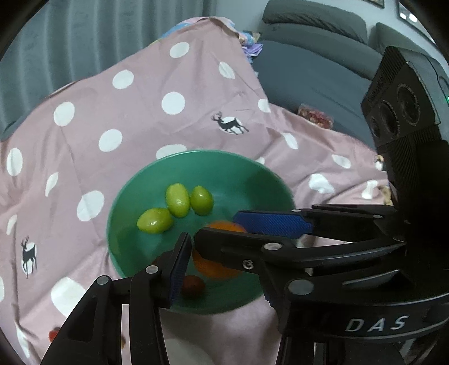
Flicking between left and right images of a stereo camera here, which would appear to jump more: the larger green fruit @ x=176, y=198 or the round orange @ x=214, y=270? the round orange
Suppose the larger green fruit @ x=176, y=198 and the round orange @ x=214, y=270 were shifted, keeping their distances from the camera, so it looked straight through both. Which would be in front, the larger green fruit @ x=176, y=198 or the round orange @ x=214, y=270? the round orange
